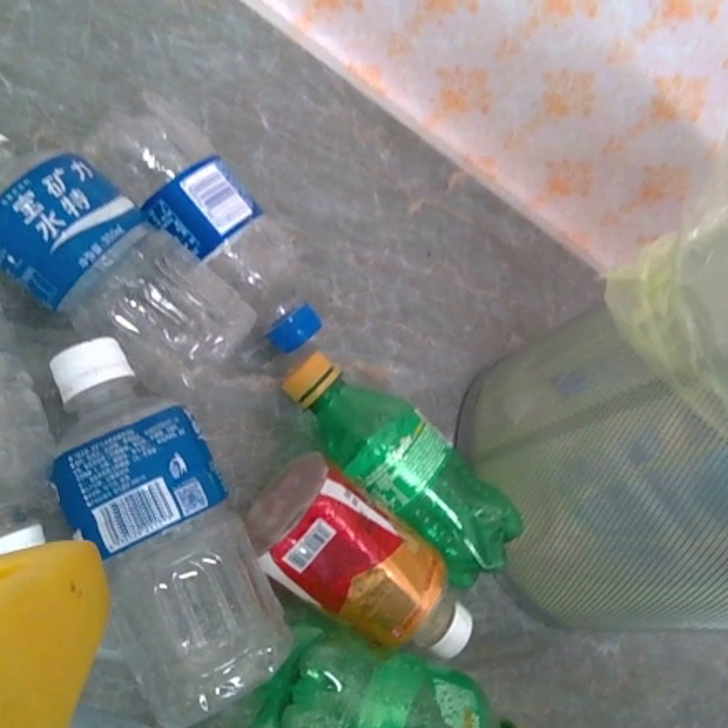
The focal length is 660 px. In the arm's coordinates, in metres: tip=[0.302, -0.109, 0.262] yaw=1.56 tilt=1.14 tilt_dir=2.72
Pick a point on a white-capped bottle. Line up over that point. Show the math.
White-capped bottle: at (205, 635)
Where the gripper would land: (17, 661)
Offset right in the image: about 0.054 m
Offset up in the image: about 0.009 m
Image right, in the arm's axes = (cos(yaw), sin(yaw)) = (cos(1.56), sin(1.56)) = (0.011, 1.000)
Image up, in the arm's axes = (-sin(yaw), cos(yaw)) = (-1.000, 0.011)
Move = offset right * image right + offset up * image up = 0.054 * (0.011, 1.000) + 0.009 * (-1.000, 0.011) = (-0.008, 0.054) m
Goal = tip + move = (0.302, -0.109) + (-0.008, 0.054) = (0.294, -0.055) m
Length of the move = sqrt((-0.008)^2 + 0.054^2) = 0.055 m
Lined up before the move (within 0.02 m)? 0.055 >= 0.02, so no
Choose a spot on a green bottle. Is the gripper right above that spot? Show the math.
Green bottle: at (378, 437)
Where the gripper would land: (17, 661)
Offset right in the image: about 0.137 m
Offset up in the image: about 0.112 m
Image right, in the arm's axes = (cos(yaw), sin(yaw)) = (cos(1.56), sin(1.56)) = (0.011, 1.000)
Image up, in the arm's axes = (-sin(yaw), cos(yaw)) = (-1.000, 0.011)
Move = offset right * image right + offset up * image up = 0.137 * (0.011, 1.000) + 0.112 * (-1.000, 0.011) = (-0.110, 0.138) m
Goal = tip + move = (0.302, -0.109) + (-0.110, 0.138) = (0.192, 0.029) m
Length of the move = sqrt((-0.110)^2 + 0.138^2) = 0.176 m
Lined up (within 0.02 m)? 0.176 >= 0.02, so no
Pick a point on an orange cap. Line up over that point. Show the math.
Orange cap: at (308, 383)
Where the gripper would land: (17, 661)
Offset right in the image: about 0.100 m
Offset up in the image: about 0.141 m
Image right, in the arm's axes = (cos(yaw), sin(yaw)) = (cos(1.56), sin(1.56)) = (0.011, 1.000)
Image up, in the arm's axes = (-sin(yaw), cos(yaw)) = (-1.000, 0.011)
Move = offset right * image right + offset up * image up = 0.100 * (0.011, 1.000) + 0.141 * (-1.000, 0.011) = (-0.140, 0.102) m
Goal = tip + move = (0.302, -0.109) + (-0.140, 0.102) = (0.162, -0.007) m
Length of the move = sqrt((-0.140)^2 + 0.102^2) = 0.173 m
Lined up before the move (within 0.02 m)? 0.173 >= 0.02, so no
